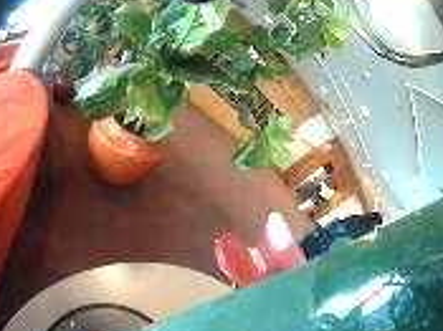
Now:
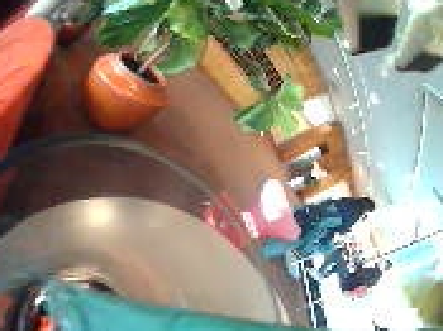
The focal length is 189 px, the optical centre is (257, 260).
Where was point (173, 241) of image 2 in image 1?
[169, 298]
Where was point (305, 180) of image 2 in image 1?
[314, 202]
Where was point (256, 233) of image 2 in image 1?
[264, 266]
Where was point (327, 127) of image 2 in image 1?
[327, 145]
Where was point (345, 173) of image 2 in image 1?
[353, 187]
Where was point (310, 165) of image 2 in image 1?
[317, 186]
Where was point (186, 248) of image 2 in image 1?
[181, 303]
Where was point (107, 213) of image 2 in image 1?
[113, 284]
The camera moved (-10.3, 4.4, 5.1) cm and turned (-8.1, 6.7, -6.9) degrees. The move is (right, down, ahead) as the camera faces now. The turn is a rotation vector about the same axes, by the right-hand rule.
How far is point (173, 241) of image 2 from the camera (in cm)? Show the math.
In image 1: (169, 298)
Lens distortion: too large to triangulate
Estimated depth ≈ 36.8 cm
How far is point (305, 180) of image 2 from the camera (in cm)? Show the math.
In image 1: (314, 202)
Lens distortion: too large to triangulate
Estimated depth ≈ 618.0 cm
